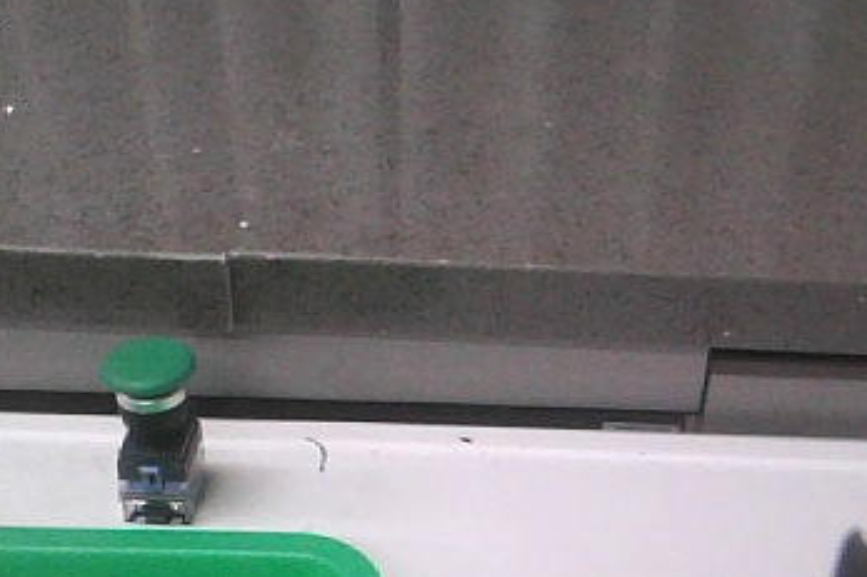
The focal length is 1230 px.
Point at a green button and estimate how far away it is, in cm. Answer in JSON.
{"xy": [143, 365], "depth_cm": 51.1}
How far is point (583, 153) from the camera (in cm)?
65.9
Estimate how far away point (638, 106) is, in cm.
72.0
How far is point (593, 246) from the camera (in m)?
0.57
